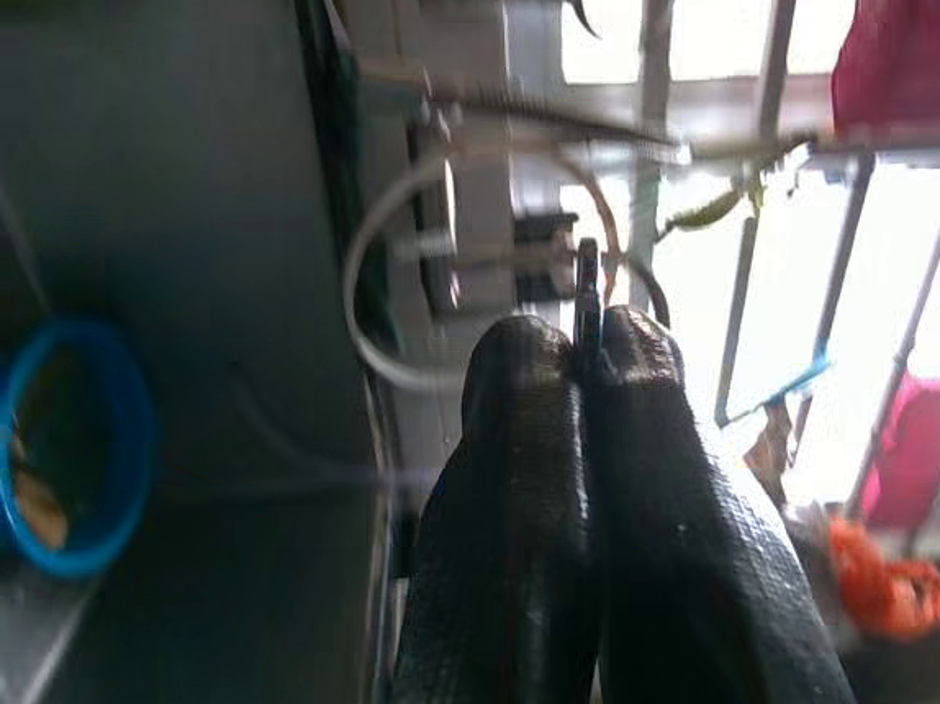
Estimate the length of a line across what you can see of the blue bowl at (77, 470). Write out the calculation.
Real span ≈ 17.3 cm
Endpoints: (77, 320), (77, 577)
Span in the image = 577 - 320 = 257 px
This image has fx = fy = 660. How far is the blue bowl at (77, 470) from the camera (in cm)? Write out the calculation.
Depth = focal length × real span / span in the image = 660 × 17.3 / 257 = 44.4 cm
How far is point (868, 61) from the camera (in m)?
0.573
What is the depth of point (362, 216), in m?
0.493
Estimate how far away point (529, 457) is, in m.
0.065
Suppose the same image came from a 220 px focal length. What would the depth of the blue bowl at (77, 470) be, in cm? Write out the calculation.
Depth = focal length × real span / span in the image = 220 × 17.3 / 257 = 14.8 cm
